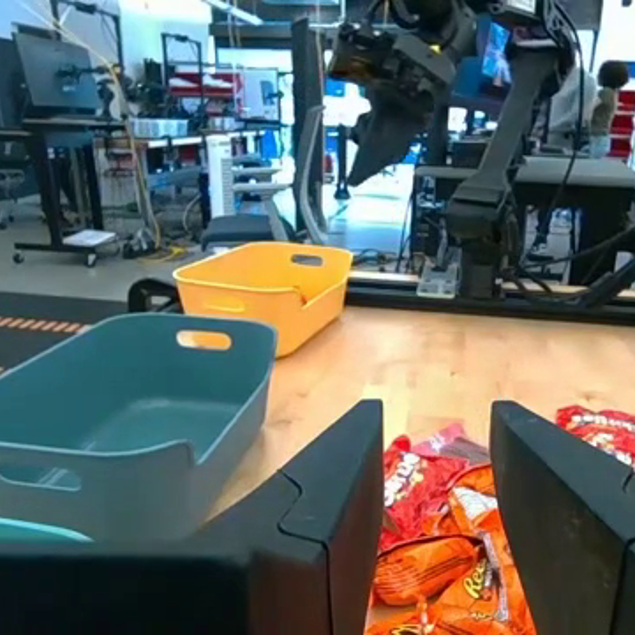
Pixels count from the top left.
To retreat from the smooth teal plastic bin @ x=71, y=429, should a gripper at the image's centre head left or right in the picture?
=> right
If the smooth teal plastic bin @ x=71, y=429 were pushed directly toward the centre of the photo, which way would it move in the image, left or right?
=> right
